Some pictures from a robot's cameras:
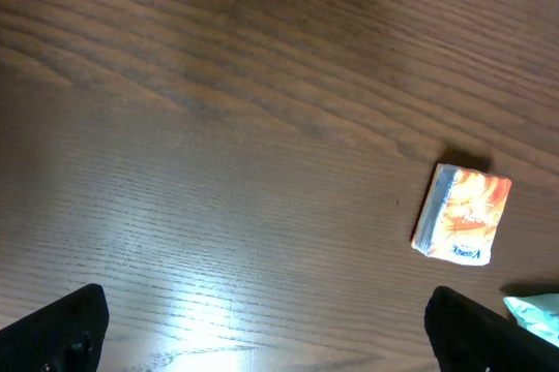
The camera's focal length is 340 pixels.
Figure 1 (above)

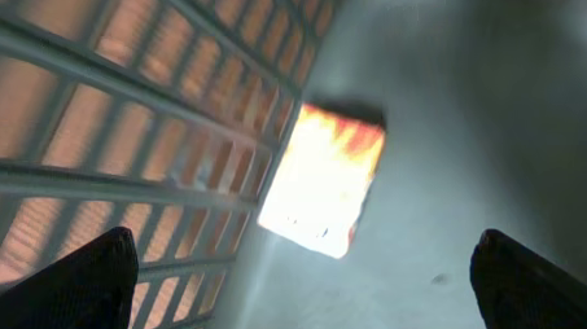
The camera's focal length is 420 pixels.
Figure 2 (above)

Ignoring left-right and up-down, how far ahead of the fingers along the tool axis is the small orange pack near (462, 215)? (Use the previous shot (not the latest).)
15.0 cm
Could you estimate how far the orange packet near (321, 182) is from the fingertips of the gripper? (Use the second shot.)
14.3 cm
